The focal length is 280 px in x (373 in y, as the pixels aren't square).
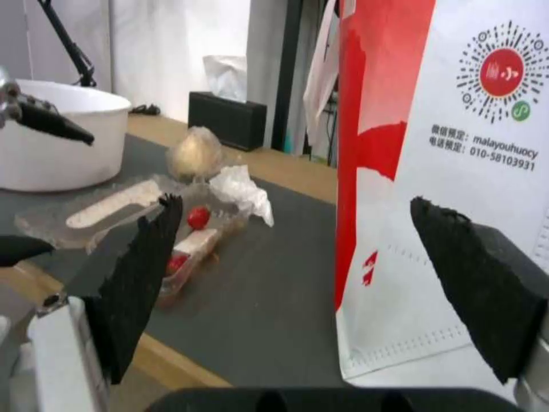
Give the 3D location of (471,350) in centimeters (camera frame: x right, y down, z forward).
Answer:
(13.6, 7.5, 19.1)

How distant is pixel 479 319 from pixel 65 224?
15.82 inches

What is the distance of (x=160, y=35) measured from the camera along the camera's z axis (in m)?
0.955

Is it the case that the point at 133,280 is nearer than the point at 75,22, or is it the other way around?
the point at 133,280

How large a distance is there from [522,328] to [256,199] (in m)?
0.403

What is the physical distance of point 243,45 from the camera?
0.857 meters

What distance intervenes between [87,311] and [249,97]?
0.915 metres

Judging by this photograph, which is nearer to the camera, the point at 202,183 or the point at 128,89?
the point at 202,183

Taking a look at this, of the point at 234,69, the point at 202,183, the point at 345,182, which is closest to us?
the point at 345,182

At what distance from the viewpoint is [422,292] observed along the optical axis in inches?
7.79

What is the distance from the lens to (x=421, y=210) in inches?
4.50

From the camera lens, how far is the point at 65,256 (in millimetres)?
291

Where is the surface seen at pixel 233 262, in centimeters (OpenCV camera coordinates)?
(-5.2, 5.3, 33.8)

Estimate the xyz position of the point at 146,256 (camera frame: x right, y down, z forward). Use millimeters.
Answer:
(-42, 12, 91)

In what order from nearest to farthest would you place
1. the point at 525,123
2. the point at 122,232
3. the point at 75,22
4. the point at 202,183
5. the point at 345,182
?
the point at 122,232 → the point at 525,123 → the point at 345,182 → the point at 202,183 → the point at 75,22

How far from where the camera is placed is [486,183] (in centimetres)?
17.4

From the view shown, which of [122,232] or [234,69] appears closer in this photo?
[122,232]

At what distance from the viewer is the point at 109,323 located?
7.0 cm

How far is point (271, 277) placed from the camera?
330 mm

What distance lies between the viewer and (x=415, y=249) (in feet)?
0.644

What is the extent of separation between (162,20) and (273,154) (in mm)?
535

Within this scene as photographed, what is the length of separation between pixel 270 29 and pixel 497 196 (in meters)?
0.912

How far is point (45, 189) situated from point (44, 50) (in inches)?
41.28
